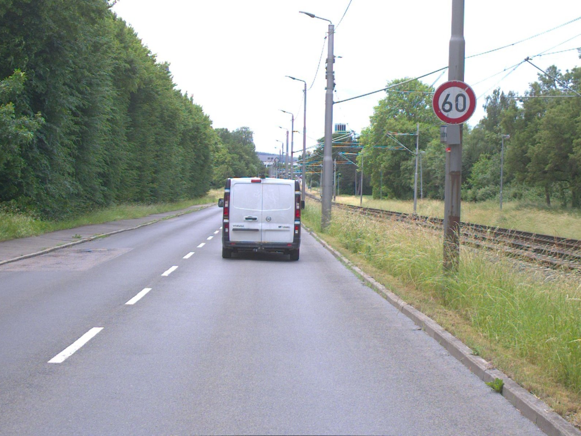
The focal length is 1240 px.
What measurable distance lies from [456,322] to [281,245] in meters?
14.3

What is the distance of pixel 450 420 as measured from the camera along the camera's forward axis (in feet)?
28.3

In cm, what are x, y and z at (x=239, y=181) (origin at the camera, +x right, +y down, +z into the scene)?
(-117, -82, 2833)

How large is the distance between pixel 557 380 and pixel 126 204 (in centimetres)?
6143

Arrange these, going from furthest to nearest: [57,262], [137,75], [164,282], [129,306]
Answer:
[137,75] → [57,262] → [164,282] → [129,306]

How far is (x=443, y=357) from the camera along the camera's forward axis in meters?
12.1

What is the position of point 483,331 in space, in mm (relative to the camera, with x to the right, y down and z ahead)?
(2125, 1240, 13687)

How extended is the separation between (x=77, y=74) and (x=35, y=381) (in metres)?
38.2

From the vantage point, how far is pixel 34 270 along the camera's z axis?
79.8ft

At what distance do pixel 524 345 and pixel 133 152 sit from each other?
199ft

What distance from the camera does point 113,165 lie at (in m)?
68.8

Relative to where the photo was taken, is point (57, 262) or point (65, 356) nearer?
point (65, 356)

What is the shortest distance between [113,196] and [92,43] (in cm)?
1963

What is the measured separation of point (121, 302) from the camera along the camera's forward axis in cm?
1745

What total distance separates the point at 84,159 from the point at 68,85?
5659mm

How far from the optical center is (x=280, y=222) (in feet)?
93.0

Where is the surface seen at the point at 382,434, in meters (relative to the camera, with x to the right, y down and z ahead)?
(0.61, 1.43, 8.28)

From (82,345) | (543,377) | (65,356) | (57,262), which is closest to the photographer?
(543,377)

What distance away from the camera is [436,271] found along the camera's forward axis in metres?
18.4

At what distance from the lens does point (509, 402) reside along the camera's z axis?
9.33m

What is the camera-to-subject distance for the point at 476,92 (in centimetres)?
1669

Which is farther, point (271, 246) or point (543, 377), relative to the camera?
point (271, 246)

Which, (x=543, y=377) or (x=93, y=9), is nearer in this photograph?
(x=543, y=377)
